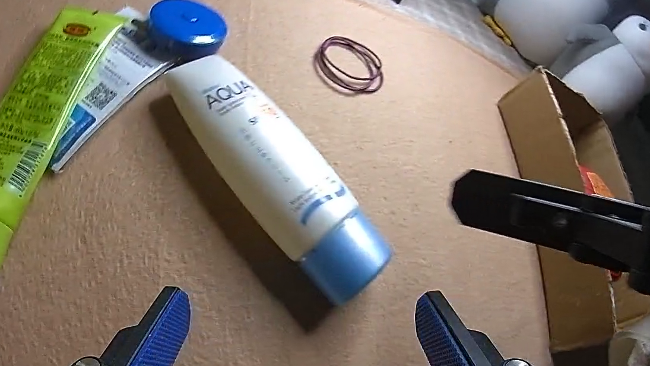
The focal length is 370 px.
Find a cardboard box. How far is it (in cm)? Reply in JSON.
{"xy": [556, 132], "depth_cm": 25.7}
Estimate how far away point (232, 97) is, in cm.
17.1
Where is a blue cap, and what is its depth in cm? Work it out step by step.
Pixel: (348, 258)
Opposite edges: (317, 286), (378, 231)
Span in pixels = √((378 − 317)² + (286 − 231)²) = 82 px
True span ≈ 3.8 cm
Depth = focal length × true span / span in pixels = 370 × 3.8 / 82 = 17.1 cm
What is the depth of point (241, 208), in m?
0.177
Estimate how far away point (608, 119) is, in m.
0.348
